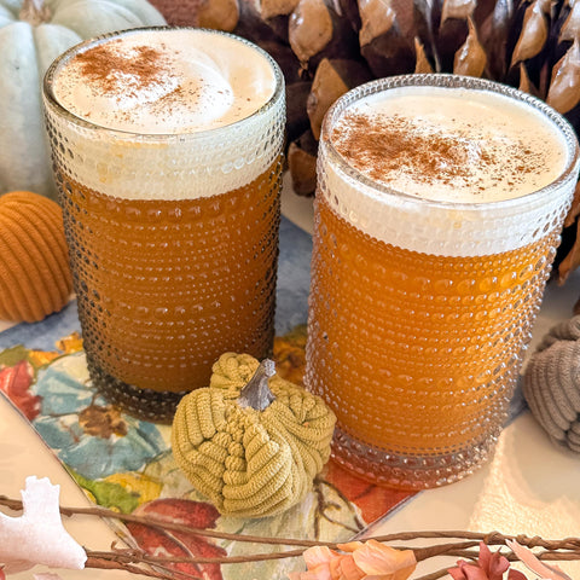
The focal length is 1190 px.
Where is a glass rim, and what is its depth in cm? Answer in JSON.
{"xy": [158, 137], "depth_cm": 37.7}
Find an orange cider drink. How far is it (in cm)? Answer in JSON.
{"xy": [168, 203], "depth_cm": 39.3}
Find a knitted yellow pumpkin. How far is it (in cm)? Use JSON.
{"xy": [251, 438], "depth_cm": 39.2}
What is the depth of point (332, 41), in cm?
47.7
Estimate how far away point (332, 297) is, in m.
0.408
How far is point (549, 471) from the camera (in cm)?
43.7
